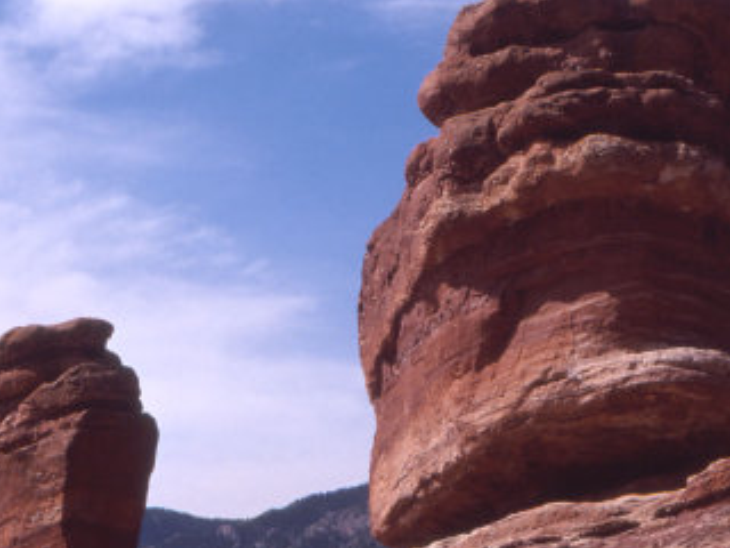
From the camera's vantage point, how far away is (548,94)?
18.7 metres

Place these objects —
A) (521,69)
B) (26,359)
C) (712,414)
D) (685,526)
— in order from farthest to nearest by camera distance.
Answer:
(26,359)
(521,69)
(712,414)
(685,526)

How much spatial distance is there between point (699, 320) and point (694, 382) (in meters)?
1.71

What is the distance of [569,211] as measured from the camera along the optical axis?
17.9 meters

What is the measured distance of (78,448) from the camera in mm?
28204

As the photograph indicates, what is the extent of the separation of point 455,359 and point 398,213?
379 cm

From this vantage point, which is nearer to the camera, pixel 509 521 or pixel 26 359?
pixel 509 521

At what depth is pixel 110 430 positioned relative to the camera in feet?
94.9

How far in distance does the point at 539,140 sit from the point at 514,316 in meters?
2.45

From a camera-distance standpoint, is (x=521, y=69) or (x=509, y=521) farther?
(x=521, y=69)

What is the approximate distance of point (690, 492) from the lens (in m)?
14.3

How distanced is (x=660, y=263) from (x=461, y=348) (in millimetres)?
2901

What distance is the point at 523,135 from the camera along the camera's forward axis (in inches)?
727

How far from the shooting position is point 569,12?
64.4 feet

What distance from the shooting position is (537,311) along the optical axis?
698 inches

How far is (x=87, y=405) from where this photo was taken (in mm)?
29041

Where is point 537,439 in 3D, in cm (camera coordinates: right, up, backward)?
(217, -208, -1670)

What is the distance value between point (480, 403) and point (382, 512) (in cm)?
266

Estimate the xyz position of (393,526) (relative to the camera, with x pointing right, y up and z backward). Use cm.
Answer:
(41, -360, -1884)

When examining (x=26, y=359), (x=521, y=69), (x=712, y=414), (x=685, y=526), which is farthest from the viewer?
(x=26, y=359)

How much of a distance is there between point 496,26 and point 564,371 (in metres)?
5.95

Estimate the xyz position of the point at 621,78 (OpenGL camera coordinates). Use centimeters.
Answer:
(356, 271, -1857)

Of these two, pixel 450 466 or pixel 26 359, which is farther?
pixel 26 359
